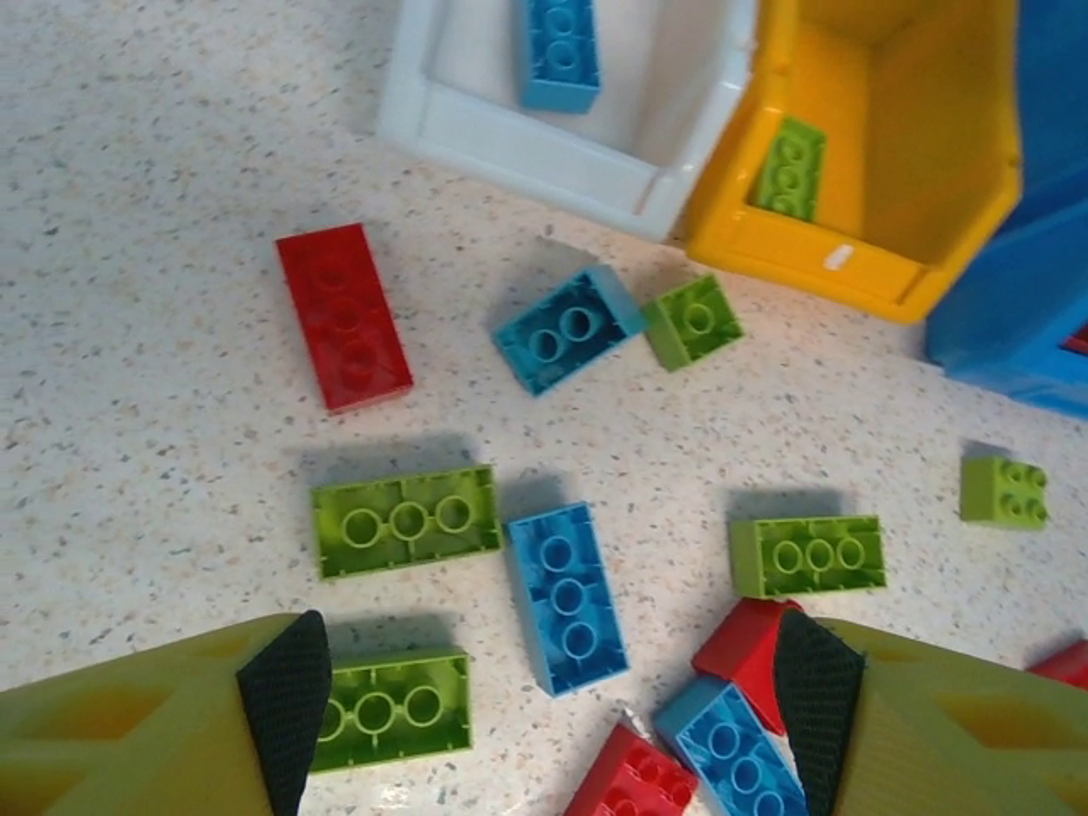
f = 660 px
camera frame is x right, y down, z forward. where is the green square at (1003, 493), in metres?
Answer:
(0.221, 0.042, 0.314)
